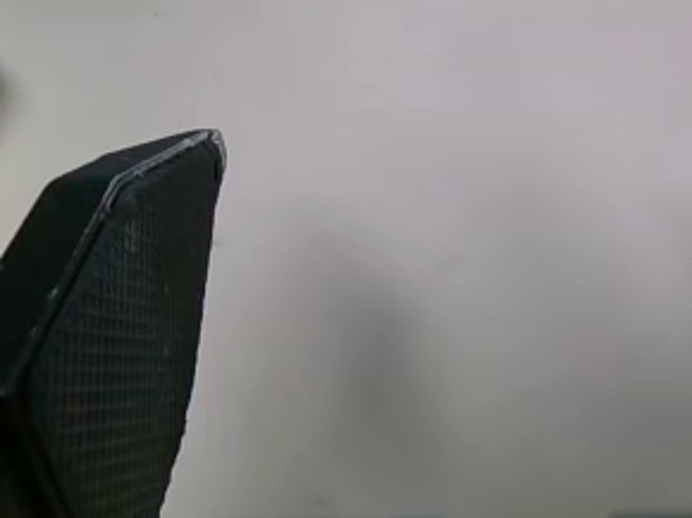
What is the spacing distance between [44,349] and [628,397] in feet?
0.441

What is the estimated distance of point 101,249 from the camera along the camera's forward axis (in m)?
0.075

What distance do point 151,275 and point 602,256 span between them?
0.430 ft

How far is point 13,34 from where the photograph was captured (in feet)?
0.672

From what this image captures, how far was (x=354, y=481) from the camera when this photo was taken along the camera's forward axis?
16.1 centimetres

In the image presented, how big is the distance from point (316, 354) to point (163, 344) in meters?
0.086

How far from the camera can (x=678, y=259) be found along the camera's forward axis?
0.197m

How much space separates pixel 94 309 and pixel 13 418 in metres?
0.011

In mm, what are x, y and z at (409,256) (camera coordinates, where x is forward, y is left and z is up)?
(188, -13, 1)

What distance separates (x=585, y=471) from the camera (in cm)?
16.8

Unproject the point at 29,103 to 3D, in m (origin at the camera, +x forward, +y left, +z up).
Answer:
(0.194, 0.063, 0.032)

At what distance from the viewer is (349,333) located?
0.176 metres

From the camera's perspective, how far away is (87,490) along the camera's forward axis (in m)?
0.072

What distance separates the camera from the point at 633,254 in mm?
196

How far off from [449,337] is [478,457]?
23 millimetres

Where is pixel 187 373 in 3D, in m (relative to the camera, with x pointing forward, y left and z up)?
(0.093, 0.015, -0.011)

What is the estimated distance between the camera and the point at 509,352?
0.588 feet
